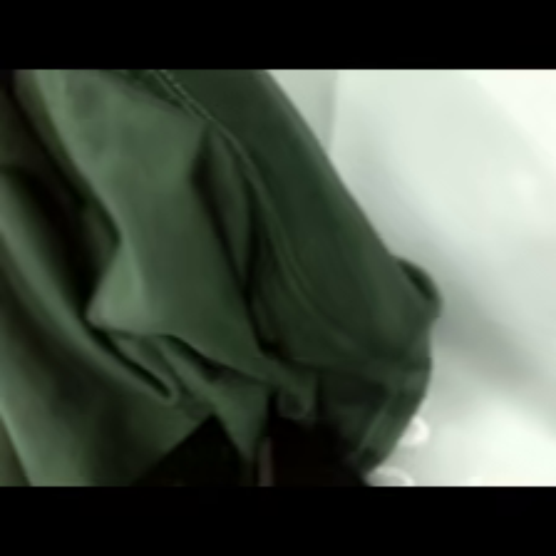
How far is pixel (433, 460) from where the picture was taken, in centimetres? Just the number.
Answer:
15.1
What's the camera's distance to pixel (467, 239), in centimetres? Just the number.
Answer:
11.5
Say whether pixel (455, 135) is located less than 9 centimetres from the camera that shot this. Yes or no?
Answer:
no
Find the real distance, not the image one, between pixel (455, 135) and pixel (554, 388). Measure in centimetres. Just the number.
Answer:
5.5
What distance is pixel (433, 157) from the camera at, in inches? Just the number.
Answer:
4.4
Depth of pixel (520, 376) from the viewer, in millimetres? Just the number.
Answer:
120
